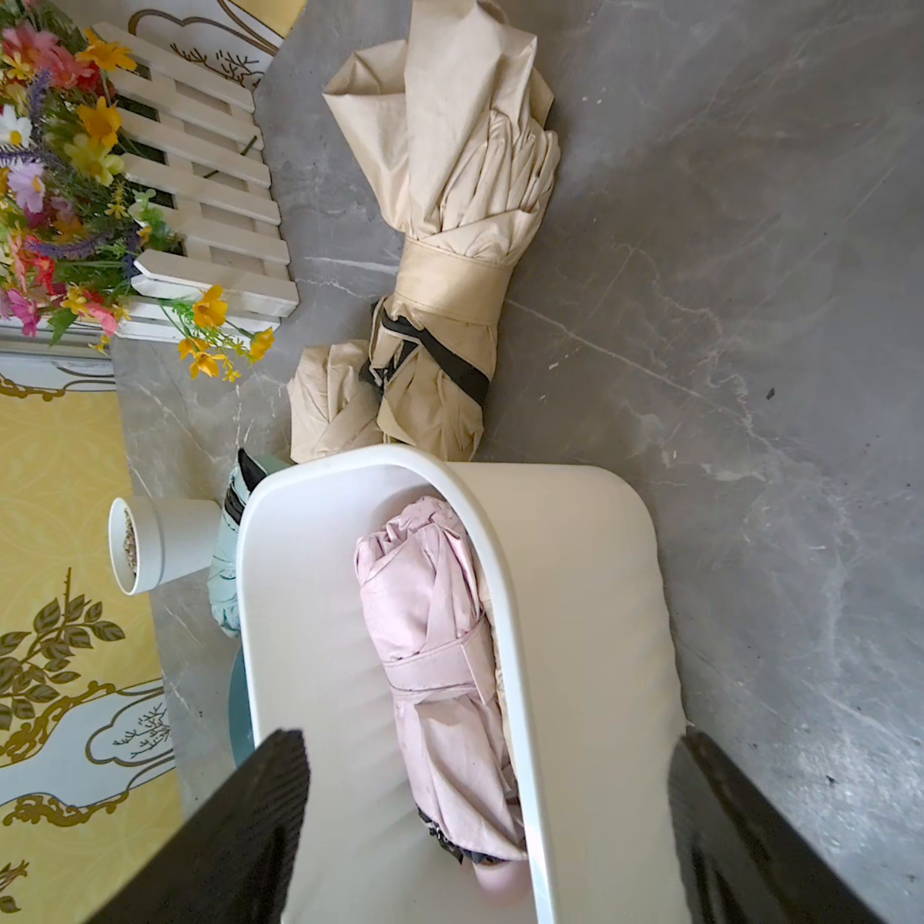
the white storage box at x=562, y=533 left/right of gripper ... Right
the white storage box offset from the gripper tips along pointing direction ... 8.7 cm
